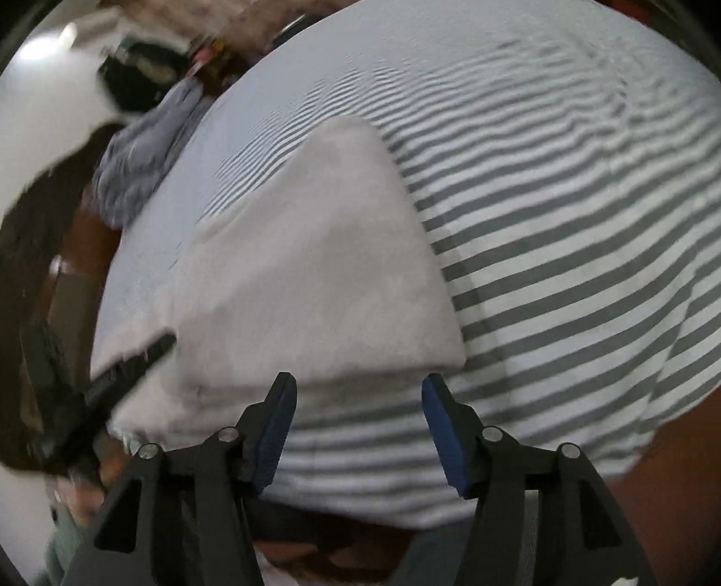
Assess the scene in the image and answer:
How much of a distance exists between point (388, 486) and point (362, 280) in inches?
4.78

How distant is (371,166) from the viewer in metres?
0.165

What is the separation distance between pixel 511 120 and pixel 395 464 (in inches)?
9.16

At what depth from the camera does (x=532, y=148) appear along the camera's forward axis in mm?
135

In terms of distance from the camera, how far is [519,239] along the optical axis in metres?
0.129

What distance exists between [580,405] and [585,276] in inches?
2.42

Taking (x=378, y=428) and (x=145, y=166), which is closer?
(x=378, y=428)

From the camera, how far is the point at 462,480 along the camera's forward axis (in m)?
0.060

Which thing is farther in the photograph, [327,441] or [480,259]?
[327,441]

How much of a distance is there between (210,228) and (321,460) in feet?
0.848

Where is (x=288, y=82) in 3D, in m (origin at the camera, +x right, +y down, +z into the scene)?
(-0.138, -0.413, 0.428)

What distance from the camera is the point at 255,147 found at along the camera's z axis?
0.338 meters

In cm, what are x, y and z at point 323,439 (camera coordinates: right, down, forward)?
(-2.4, 9.7, 16.8)

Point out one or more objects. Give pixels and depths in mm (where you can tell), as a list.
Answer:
- dark wooden headboard [31, 250]
- pants [303, 269]: 172 mm

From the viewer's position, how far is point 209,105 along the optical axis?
1140 millimetres

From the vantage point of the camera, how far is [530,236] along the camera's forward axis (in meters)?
0.126

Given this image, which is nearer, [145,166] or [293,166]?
[293,166]

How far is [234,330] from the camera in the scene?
19.8cm
